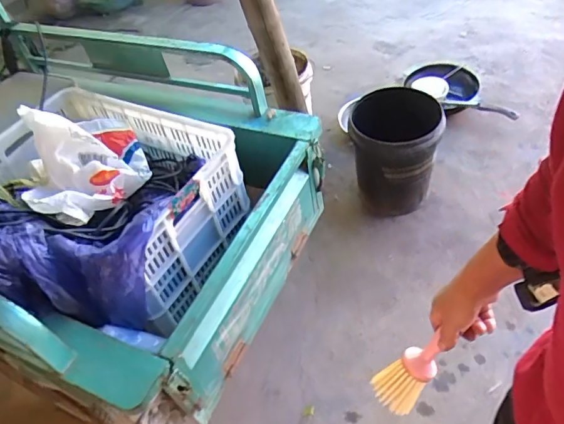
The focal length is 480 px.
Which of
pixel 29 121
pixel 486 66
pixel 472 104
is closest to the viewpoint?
pixel 29 121

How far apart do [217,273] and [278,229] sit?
0.765ft

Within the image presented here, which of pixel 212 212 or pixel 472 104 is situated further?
pixel 472 104

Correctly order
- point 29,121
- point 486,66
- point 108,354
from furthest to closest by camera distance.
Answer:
point 486,66 > point 29,121 > point 108,354

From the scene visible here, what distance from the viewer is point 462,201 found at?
181.9cm

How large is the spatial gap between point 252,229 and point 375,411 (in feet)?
2.245

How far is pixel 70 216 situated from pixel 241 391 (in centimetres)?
75.4

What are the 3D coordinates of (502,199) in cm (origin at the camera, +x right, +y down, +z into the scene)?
(74.8, -4.2, 163.1)

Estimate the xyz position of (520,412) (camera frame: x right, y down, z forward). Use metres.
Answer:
(0.248, 0.208, 0.498)

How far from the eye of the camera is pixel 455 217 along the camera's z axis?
1743 mm

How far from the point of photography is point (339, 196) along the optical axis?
1900 millimetres

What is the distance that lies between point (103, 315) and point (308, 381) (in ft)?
2.294

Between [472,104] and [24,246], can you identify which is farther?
[472,104]

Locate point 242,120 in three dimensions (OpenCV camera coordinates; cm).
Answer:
(-10.6, -24.5, 128.2)

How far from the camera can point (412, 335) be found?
1.432 metres

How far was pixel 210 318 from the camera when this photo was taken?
3.124 feet

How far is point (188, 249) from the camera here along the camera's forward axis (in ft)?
3.571

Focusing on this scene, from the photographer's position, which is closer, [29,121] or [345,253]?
[29,121]

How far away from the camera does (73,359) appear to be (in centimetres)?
84.0

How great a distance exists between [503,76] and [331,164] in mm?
959

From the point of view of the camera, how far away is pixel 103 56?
1410 millimetres

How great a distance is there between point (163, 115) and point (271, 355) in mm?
805

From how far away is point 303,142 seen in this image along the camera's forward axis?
118.5 cm
